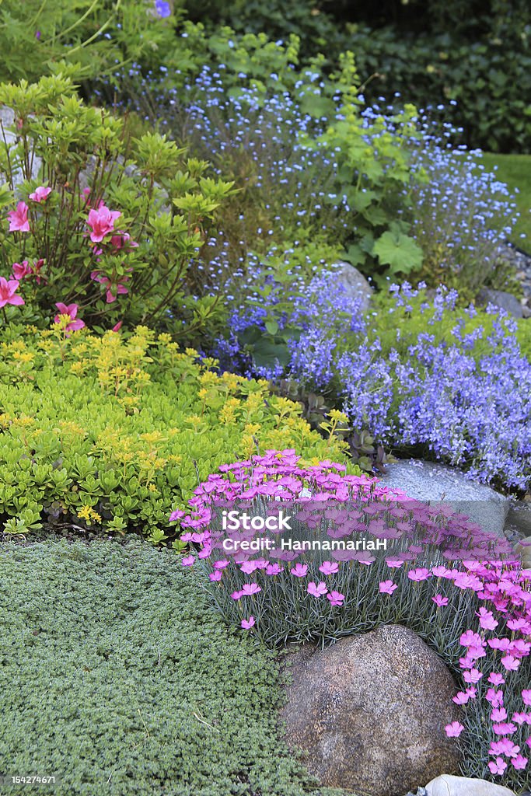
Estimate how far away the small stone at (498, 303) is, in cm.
690.2
